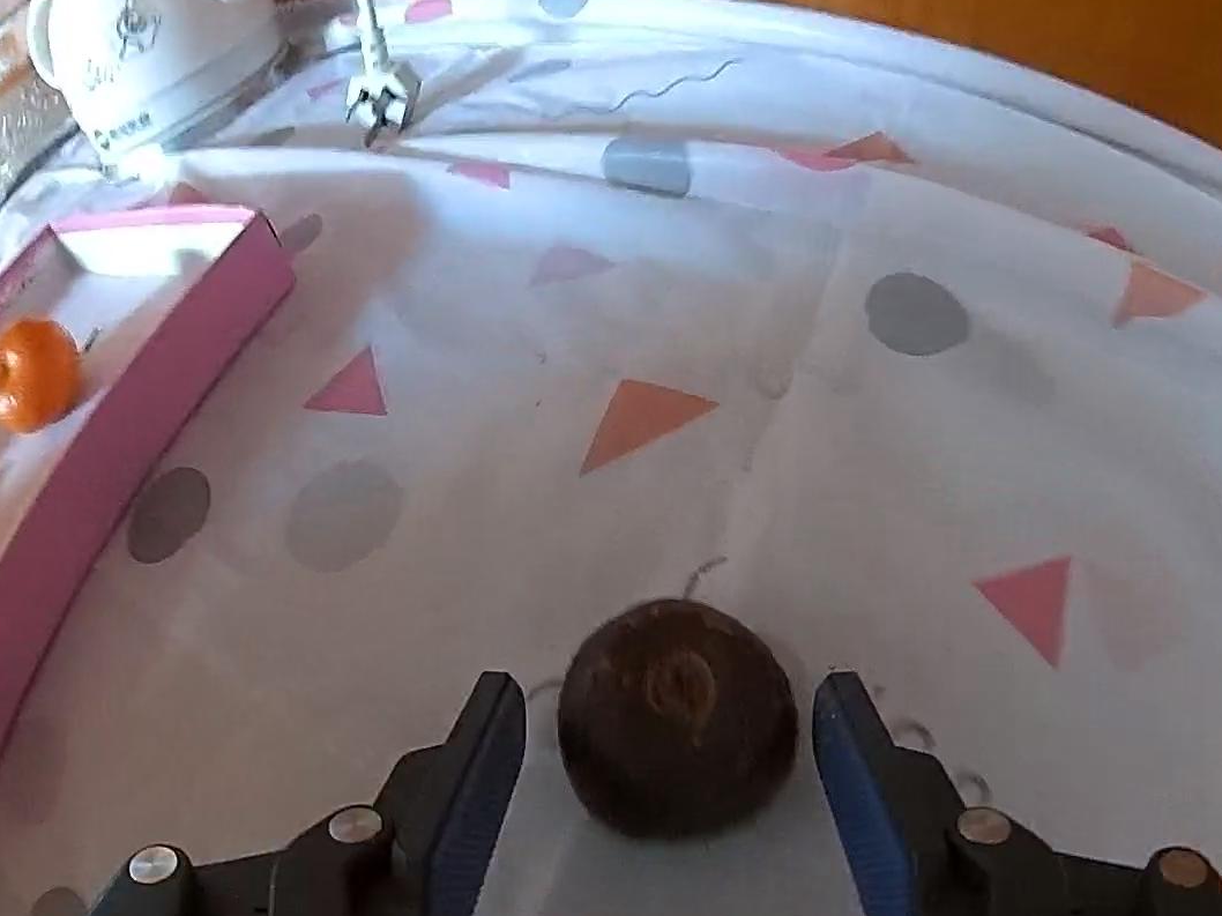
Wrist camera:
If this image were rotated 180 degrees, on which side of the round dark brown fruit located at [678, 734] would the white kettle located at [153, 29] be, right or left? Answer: Right.
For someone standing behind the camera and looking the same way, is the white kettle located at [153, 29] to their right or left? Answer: Left.
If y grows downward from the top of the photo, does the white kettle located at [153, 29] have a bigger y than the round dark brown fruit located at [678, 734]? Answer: No.
